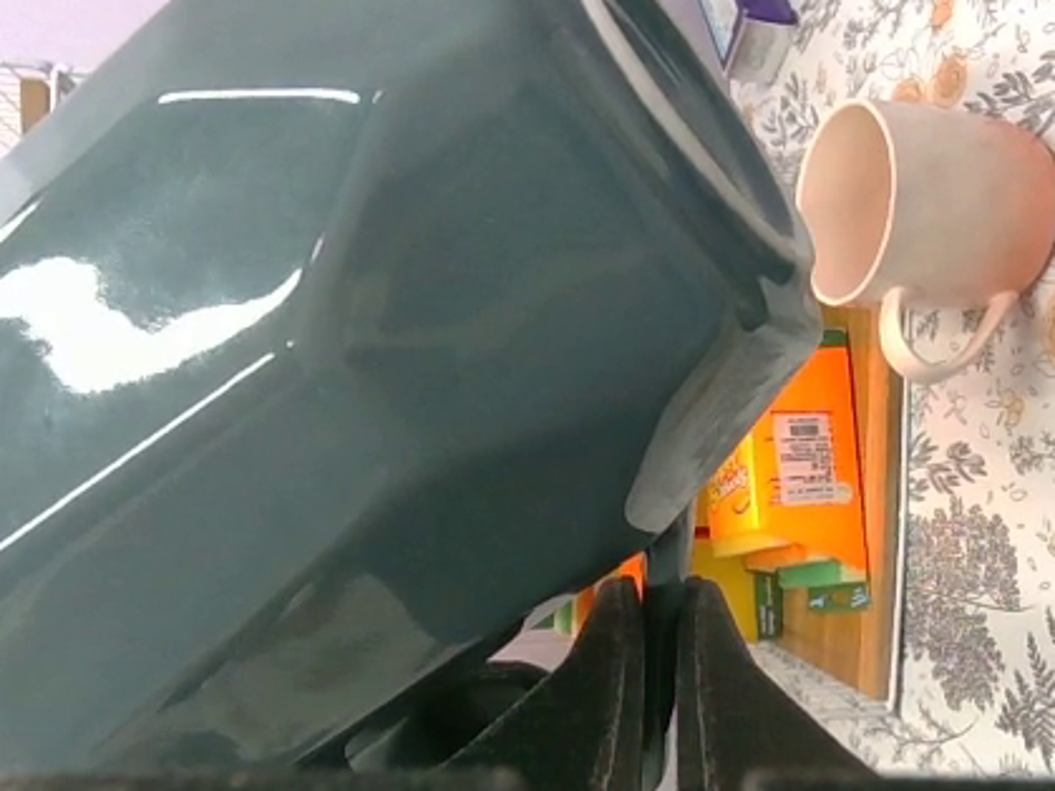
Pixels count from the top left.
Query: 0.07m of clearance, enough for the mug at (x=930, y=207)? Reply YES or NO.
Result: NO
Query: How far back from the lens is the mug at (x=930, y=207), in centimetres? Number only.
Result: 39.5
